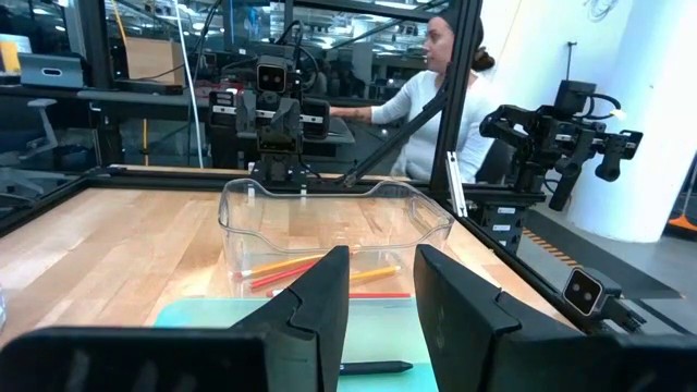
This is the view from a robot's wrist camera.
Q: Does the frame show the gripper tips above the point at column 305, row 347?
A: yes
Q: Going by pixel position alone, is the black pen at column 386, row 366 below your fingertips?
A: yes
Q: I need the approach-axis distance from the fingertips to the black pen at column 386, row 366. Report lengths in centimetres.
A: 14.7cm
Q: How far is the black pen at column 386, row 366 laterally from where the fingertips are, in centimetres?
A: right by 2.0cm
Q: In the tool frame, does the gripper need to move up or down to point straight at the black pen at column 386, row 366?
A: down
